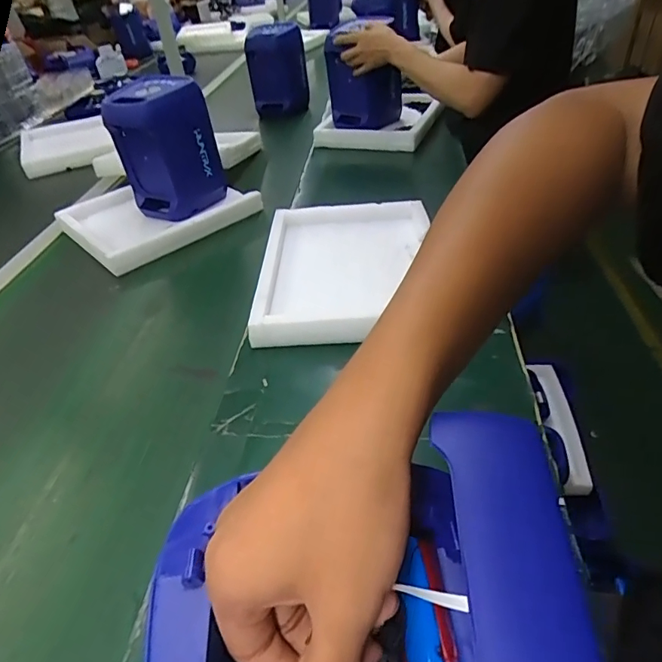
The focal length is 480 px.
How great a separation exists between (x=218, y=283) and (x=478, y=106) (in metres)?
0.75

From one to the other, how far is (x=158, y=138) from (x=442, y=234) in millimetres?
854

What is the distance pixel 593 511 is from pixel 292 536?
3.454ft

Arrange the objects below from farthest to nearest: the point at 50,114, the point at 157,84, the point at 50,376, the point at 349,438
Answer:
the point at 50,114, the point at 157,84, the point at 50,376, the point at 349,438

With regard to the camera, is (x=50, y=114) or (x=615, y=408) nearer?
(x=615, y=408)

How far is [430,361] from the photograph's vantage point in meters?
0.21

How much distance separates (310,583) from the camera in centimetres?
18.5

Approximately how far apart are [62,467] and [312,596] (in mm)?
529

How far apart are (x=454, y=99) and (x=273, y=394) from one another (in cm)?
90.7

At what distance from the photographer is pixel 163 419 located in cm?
63.3

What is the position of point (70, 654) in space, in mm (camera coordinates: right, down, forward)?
(-240, 298, 442)

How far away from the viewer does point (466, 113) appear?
1189 mm

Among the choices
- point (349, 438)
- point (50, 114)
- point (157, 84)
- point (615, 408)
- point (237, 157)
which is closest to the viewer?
point (349, 438)

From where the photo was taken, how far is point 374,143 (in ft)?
4.41

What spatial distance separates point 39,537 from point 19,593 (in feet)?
0.19

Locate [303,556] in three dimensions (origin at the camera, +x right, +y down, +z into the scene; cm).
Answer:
(-1.1, 8.8, 18.7)

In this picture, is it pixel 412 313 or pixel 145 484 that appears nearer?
pixel 412 313

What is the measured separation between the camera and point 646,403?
54.89 inches

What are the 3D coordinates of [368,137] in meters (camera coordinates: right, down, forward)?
(0.105, -0.542, 1.349)

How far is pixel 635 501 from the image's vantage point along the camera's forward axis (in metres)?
1.30

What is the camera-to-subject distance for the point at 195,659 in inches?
8.23

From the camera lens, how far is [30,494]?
0.58 m
